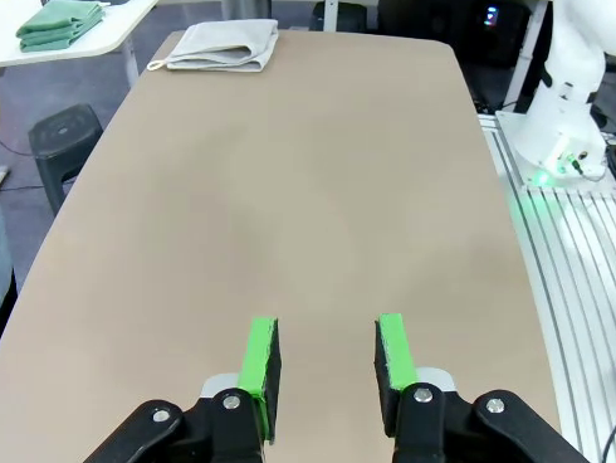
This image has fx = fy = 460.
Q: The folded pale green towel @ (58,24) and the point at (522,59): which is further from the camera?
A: point at (522,59)
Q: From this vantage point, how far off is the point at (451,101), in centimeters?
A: 73.0
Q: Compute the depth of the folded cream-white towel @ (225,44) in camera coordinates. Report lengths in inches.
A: 30.2
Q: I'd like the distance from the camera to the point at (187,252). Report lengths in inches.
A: 20.2
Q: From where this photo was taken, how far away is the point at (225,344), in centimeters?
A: 44.1
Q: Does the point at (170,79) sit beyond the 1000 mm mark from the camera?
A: no
